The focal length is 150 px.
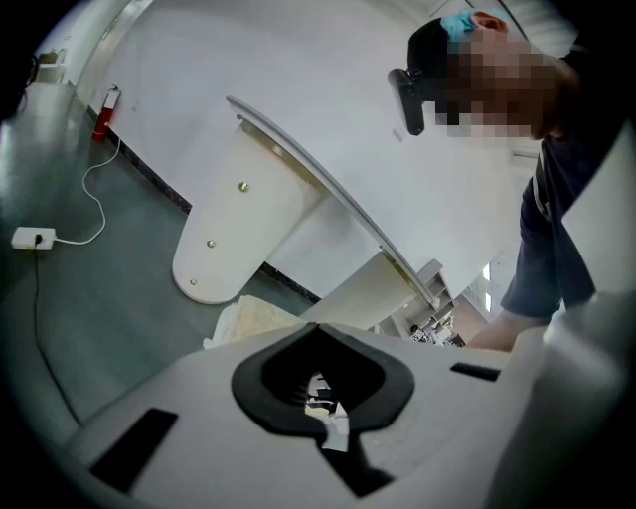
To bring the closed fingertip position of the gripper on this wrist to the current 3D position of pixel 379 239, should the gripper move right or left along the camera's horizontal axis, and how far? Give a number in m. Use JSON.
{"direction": "right", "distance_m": 0.184}

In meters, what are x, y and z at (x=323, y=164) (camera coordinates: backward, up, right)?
(-0.775, 0.503, 0.033)

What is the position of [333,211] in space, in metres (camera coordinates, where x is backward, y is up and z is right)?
(-0.899, 0.259, 0.097)

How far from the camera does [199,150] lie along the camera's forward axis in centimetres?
65.2

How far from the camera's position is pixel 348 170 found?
2.609ft

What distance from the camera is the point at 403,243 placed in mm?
1036

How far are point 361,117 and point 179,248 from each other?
3.618ft

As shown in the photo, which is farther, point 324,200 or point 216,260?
point 324,200

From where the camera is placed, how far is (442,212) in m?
0.93

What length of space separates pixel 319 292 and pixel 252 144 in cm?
108.6

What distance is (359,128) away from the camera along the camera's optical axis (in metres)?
0.68

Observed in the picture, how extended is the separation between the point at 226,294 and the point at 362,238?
2.870 feet

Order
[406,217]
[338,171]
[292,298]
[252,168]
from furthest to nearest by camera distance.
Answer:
[292,298]
[406,217]
[338,171]
[252,168]

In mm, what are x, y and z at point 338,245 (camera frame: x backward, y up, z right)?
(-1010, 56, 141)

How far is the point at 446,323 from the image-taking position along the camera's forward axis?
258.0 centimetres

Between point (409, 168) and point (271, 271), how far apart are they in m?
1.18

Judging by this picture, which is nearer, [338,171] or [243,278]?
[243,278]

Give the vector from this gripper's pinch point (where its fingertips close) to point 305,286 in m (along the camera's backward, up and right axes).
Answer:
(-1.050, -0.211, -0.103)

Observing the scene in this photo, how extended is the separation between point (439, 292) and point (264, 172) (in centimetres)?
173.7

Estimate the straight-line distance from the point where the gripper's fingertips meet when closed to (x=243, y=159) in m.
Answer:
0.42

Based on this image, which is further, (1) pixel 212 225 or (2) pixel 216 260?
(2) pixel 216 260

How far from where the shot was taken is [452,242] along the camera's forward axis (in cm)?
105.6

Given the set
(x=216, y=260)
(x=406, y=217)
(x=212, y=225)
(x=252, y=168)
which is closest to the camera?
(x=252, y=168)

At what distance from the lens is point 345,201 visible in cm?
37.3

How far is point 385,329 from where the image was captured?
114.7 centimetres

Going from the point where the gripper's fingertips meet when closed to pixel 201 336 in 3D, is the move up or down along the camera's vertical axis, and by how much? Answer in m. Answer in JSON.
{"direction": "down", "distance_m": 0.311}

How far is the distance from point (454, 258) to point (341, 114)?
152.8cm
